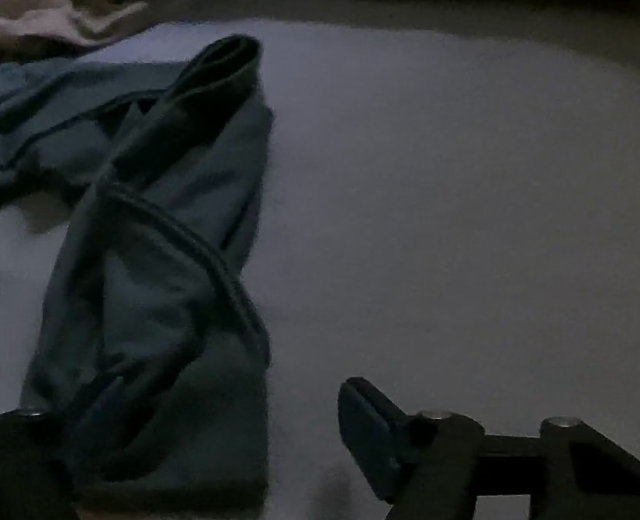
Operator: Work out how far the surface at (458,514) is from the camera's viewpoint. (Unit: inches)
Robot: 2.8 inches.
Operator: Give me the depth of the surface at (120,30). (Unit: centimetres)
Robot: 48.5 centimetres.
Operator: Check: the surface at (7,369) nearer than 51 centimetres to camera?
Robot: Yes.
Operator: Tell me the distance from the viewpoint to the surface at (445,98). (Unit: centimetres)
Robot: 32.1 centimetres.
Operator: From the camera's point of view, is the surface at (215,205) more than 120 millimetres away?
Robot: Yes.
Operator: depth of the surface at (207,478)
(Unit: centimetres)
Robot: 16.0 centimetres.
